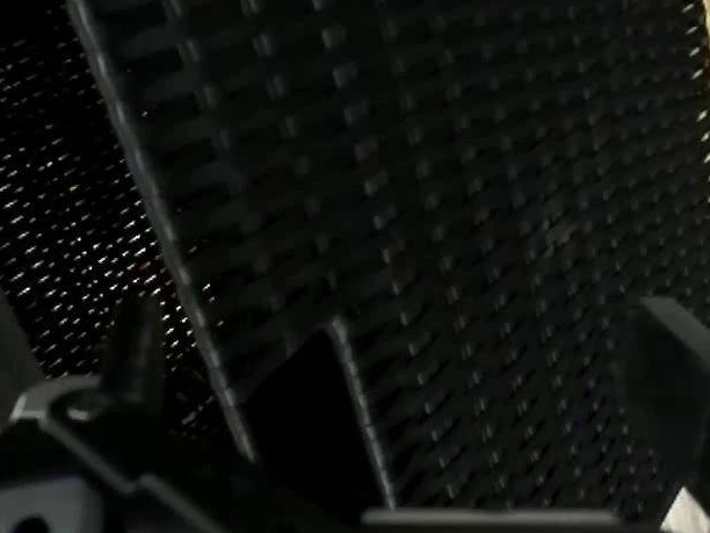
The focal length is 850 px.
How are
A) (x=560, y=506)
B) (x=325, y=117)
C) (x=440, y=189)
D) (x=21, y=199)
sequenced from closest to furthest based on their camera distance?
(x=325, y=117)
(x=440, y=189)
(x=560, y=506)
(x=21, y=199)

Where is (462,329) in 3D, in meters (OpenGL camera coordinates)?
(0.033, -0.019, -0.273)

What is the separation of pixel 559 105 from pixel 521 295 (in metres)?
0.070

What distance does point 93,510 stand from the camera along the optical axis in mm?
112

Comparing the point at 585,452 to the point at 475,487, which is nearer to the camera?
the point at 475,487

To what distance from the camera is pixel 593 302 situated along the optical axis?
0.343 metres

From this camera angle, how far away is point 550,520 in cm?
10.4

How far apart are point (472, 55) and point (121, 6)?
0.438ft

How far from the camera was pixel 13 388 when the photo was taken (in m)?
0.187

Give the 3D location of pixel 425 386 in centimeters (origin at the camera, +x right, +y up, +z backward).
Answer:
(2.0, -3.5, -25.9)

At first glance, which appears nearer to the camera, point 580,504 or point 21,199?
point 580,504

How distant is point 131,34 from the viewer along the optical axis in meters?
0.167

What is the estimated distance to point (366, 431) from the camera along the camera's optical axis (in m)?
0.240

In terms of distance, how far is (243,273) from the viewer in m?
0.196

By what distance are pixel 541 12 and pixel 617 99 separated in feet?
0.216

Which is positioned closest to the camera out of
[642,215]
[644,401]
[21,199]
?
[644,401]

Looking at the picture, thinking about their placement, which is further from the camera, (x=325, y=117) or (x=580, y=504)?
(x=580, y=504)

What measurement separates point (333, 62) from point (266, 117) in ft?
0.096

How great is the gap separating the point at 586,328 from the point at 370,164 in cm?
14.5

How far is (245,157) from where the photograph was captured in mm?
194

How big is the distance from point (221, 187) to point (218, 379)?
0.044m

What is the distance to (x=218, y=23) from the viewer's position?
185 mm

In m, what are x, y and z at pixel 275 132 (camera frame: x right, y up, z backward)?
(-0.019, 0.032, -0.202)
